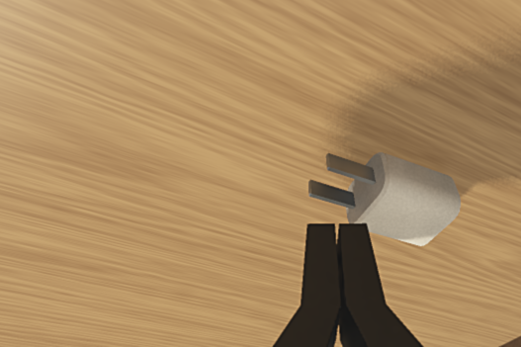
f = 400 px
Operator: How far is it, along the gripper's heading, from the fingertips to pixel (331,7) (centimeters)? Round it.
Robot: 3
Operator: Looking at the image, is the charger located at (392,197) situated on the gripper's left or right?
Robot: right
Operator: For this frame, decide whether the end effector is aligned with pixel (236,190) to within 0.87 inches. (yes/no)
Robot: no
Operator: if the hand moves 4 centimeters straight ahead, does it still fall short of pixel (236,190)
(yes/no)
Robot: no
